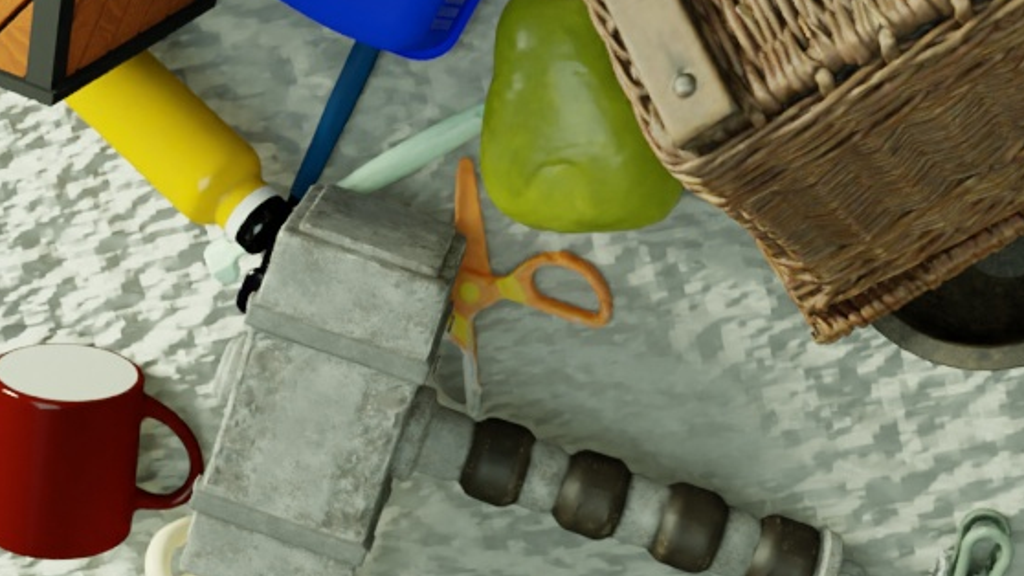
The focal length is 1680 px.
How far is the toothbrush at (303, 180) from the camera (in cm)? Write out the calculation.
Edge pixels: (369, 45), (243, 313)
Physical size across the view ≈ 13.5 cm
Size in the image = sqrt((369 - 243)^2 + (313 - 45)^2) = 296 px
Depth = focal length * physical size / size in the image = 1680 * 13.5 / 296 = 76.6 cm
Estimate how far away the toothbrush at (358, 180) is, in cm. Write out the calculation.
Edge pixels: (208, 268), (482, 125)
Physical size across the view ≈ 13.8 cm
Size in the image = sqrt((482 - 208)^2 + (268 - 125)^2) = 309 px
Depth = focal length * physical size / size in the image = 1680 * 13.8 / 309 = 75.0 cm
